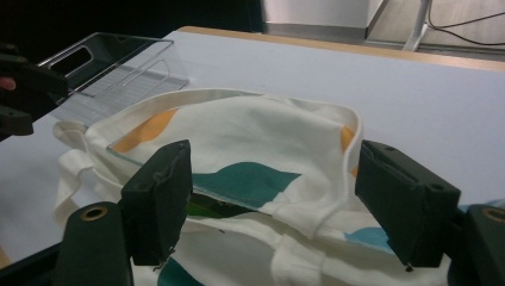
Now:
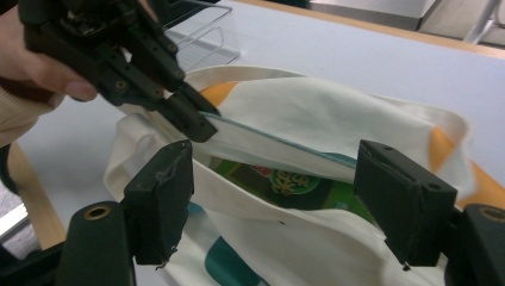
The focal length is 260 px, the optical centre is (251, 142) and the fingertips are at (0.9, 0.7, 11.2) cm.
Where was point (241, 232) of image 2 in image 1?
[185, 246]
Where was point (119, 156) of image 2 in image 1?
[65, 191]
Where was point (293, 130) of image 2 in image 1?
[231, 146]
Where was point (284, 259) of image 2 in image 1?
[225, 265]
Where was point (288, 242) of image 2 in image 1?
[226, 248]
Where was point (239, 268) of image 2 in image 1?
[187, 282]
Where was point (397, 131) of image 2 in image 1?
[317, 135]
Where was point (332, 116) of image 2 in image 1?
[263, 128]
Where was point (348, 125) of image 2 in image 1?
[278, 135]
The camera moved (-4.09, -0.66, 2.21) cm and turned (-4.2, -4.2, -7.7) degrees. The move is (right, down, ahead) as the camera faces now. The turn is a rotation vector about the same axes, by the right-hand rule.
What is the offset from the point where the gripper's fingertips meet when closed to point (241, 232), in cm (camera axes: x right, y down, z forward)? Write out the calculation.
Match in image 1: (185, 246)
Lens distortion: small
Without the rotation = (185, 246) rotated by (4.2, 4.2, 7.7) degrees = (195, 215)
Disparity in x = 195 - 241 = -46 px
Pixels from centre = 195 - 251 = -56 px
Depth = (focal length · move right - pixels from centre · move ahead) / disparity = (260 · (-4.09) - (-56) · 2.21) / (-46) = (-1063.4 - (-123.76)) / (-46) = -939.64 / (-46) = 20.4 cm
Right of the camera = (x - centre x) · depth / focal length = (241 - 251) · 20.4 / 260 = -0.8 cm
Down from the camera = (y - centre y) · depth / focal length = (232 - 142) · 20.4 / 260 = 7.1 cm
From the fingertips = (right, down, depth) - fingertips = (-0.8, 7.1, 20.4) - (0.9, 0.7, 11.2) = (-1.7, 6.4, 9.2) cm
Is that point where the fingertips would close? no
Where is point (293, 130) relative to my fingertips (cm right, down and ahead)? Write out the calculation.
Match in image 1: (231, 146)
Lens distortion: small
Without the rotation = (231, 146) rotated by (4.2, 4.2, 7.7) degrees = (251, 126)
Disparity in x = 251 - 293 = -42 px
Pixels from centre = 251 - 251 = 0 px
Depth = (focal length · move right - pixels from centre · move ahead) / disparity = (260 · (-4.09) - 0 · 2.21) / (-42) = (-1063.4 - 0) / (-42) = -1063.4 / (-42) = 25.3 cm
Right of the camera = (x - centre x) · depth / focal length = (293 - 251) · 25.3 / 260 = 4.1 cm
Down from the camera = (y - centre y) · depth / focal length = (130 - 142) · 25.3 / 260 = -1.2 cm
From the fingertips = (right, down, depth) - fingertips = (4.1, -1.2, 25.3) - (0.9, 0.7, 11.2) = (3.2, -1.9, 14.1) cm
Is that point where the fingertips would close? no
